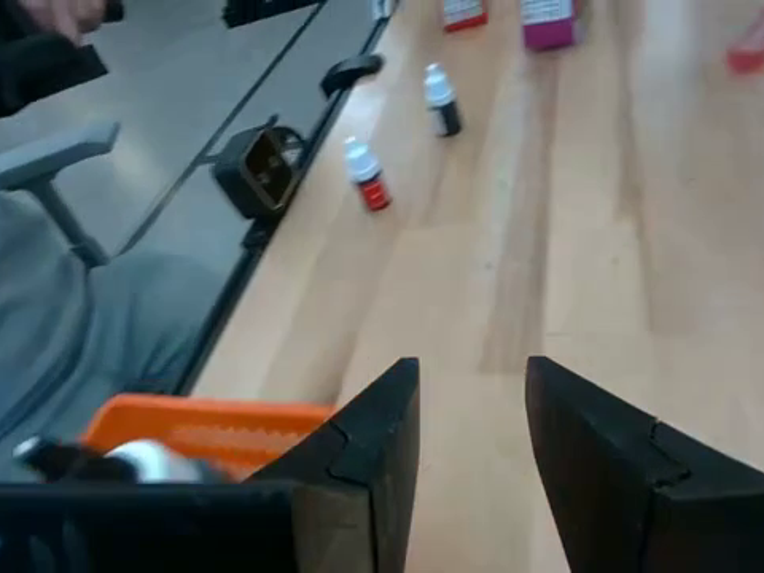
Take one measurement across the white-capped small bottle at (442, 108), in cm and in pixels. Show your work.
Real size ~ 4.9 cm
Edges: (431, 64), (450, 136)
Apparent size = sqrt((450 - 431)**2 + (136 - 64)**2) = 74 px
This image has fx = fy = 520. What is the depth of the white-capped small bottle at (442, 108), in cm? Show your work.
Depth = focal length * real size / apparent size = 520 * 4.9 / 74 = 34.4 cm
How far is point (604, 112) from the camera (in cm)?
33.0
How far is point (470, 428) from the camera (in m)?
0.214
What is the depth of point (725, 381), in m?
0.195
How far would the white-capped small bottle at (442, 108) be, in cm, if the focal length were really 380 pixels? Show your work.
Depth = focal length * real size / apparent size = 380 * 4.9 / 74 = 25.2 cm
